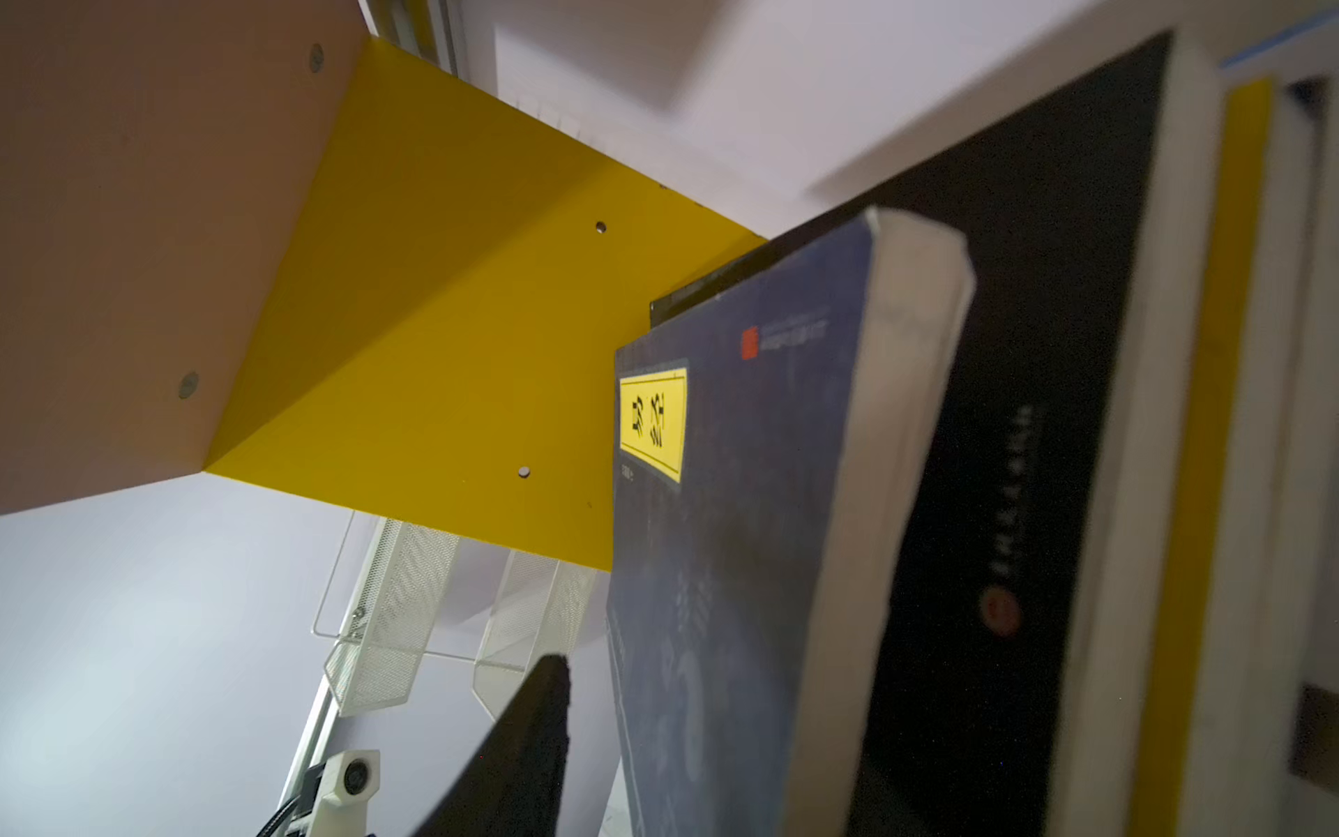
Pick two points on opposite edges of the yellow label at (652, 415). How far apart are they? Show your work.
Real size: about 3.0 cm
Opposite edges: (651, 465), (653, 373)
Size in pixels = sqrt((653 - 651)^2 + (465 - 373)^2) = 92 px
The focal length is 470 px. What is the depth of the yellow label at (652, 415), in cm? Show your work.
Depth = focal length * real size / size in pixels = 470 * 3.0 / 92 = 15.3 cm
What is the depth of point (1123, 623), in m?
0.062
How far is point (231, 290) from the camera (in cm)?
18.2
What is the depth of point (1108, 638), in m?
0.062
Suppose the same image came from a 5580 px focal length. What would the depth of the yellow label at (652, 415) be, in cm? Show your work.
Depth = focal length * real size / size in pixels = 5580 * 3.0 / 92 = 182.0 cm
